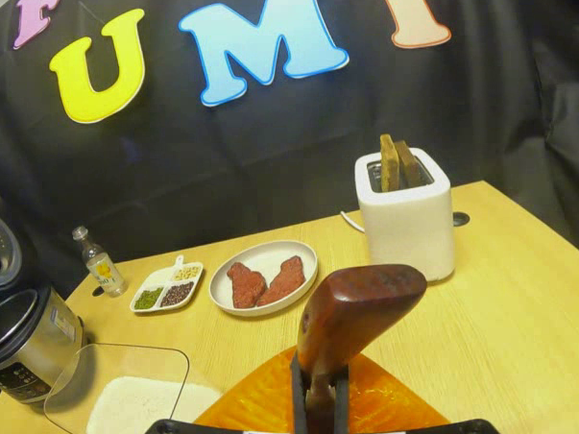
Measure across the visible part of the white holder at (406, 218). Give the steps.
Physical span ~ 11.5 cm
Edges: (363, 222), (453, 212)
Span in pixels = sqrt((453 - 363)**2 + (222 - 212)**2) = 91 px
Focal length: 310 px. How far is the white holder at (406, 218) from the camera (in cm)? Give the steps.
Depth = focal length * physical span / span in pixels = 310 * 11.5 / 91 = 39.2 cm
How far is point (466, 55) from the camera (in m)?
0.62
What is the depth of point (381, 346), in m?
0.33
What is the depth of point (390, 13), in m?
0.58
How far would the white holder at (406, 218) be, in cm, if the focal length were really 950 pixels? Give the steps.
Depth = focal length * physical span / span in pixels = 950 * 11.5 / 91 = 120.1 cm
